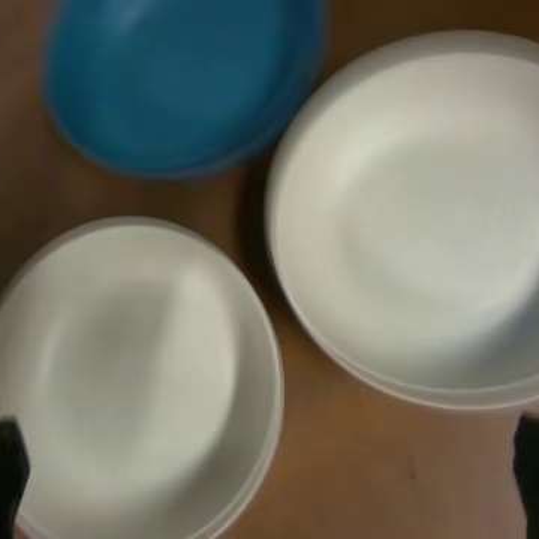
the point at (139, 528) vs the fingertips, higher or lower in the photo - lower
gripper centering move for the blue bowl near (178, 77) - 66 mm left, 49 mm up
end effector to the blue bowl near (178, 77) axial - 338 mm
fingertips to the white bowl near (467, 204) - 268 mm
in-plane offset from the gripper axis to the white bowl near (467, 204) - 133 mm right, 21 mm down
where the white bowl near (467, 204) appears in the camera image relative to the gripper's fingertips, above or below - above
